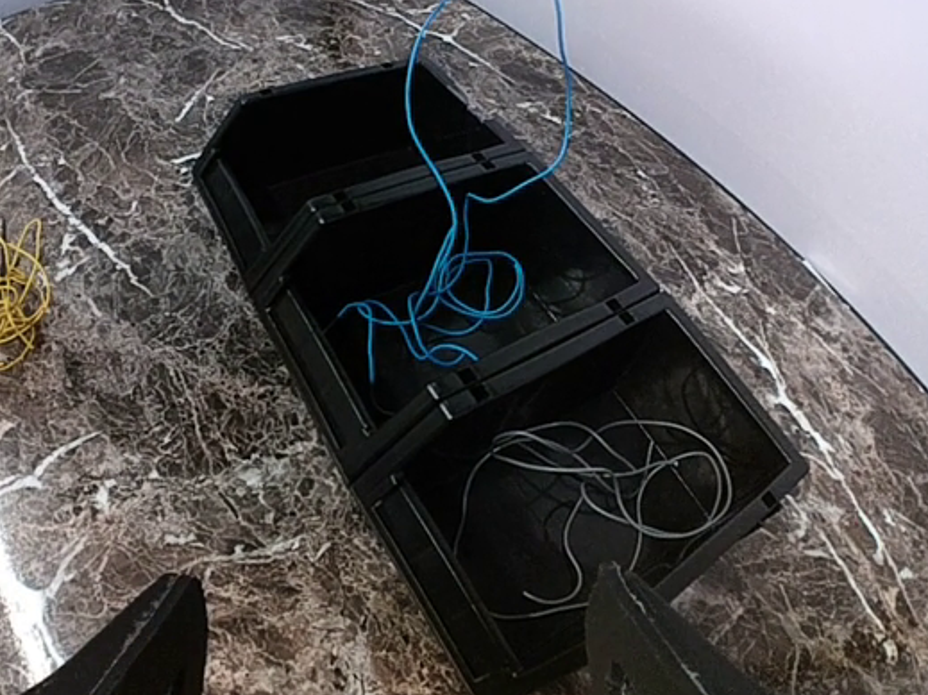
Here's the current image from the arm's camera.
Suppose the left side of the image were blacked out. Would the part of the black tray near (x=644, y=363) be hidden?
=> no
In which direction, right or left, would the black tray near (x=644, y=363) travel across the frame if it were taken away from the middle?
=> right
